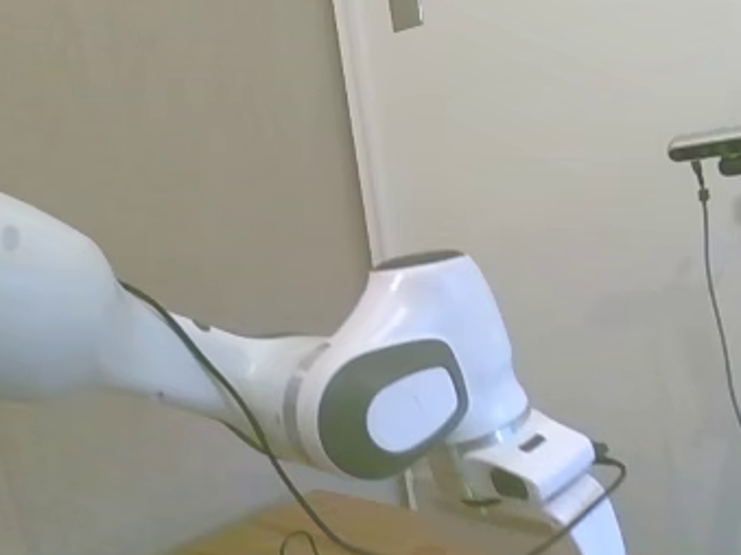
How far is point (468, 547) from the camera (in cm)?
70.7
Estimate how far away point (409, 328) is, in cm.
56.7
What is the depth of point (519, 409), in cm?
62.0
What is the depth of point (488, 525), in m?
0.669
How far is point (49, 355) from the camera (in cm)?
43.1
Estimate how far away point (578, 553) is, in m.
0.592
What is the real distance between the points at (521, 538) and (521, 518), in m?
0.017
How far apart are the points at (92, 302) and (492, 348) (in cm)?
26.5
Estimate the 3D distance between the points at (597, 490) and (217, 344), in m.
0.286
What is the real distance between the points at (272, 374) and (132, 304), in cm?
10.5
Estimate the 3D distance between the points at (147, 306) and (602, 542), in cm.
34.7
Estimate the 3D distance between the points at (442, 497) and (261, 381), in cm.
18.6
